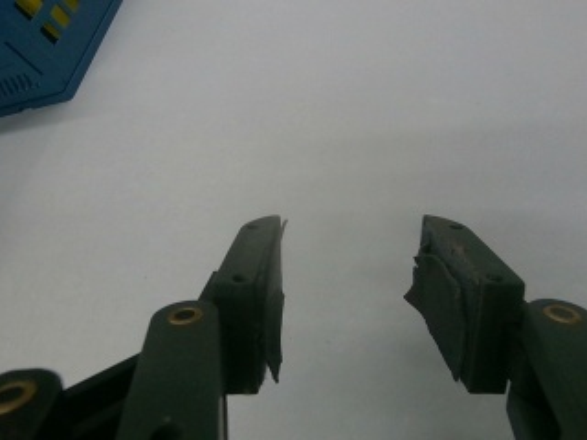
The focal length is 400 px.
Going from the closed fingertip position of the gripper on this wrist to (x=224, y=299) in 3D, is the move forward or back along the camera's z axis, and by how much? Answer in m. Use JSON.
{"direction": "back", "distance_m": 0.038}

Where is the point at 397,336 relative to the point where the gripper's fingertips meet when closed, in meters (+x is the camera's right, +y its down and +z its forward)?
(0.019, 0.029, 0.017)

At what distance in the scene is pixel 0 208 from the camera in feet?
0.810

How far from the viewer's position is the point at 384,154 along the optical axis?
6.46 inches

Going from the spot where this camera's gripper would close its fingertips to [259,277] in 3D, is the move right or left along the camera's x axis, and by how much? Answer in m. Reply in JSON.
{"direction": "left", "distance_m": 0.021}

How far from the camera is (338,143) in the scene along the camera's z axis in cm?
17.6

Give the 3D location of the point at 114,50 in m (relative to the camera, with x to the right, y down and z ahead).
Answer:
(-0.128, -0.122, 0.293)

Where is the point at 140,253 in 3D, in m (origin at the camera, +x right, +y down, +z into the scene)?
(-0.071, 0.016, 0.188)

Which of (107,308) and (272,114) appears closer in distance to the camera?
(107,308)

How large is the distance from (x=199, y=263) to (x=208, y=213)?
2.4 centimetres

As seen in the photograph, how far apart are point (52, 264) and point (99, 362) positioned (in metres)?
0.068

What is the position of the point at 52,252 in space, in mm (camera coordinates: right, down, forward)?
(-124, 17, 211)

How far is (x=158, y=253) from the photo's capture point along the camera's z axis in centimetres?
18.4

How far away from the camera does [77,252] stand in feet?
0.669

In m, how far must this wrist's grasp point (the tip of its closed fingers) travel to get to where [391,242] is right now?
0.039

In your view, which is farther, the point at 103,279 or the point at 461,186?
the point at 103,279

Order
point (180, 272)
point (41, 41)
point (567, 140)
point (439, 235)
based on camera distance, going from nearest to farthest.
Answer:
point (439, 235)
point (567, 140)
point (180, 272)
point (41, 41)

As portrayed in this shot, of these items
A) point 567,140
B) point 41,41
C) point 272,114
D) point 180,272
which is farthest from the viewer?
point 41,41

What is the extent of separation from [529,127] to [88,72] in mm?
284

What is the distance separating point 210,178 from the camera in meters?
0.195

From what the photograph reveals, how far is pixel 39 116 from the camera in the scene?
285mm

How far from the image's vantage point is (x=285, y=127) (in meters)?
0.193

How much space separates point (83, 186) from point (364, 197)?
16.2cm

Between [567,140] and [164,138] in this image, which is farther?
[164,138]

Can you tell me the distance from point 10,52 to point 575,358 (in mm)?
315

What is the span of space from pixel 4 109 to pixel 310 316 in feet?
0.948

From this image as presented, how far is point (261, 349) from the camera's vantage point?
76 millimetres
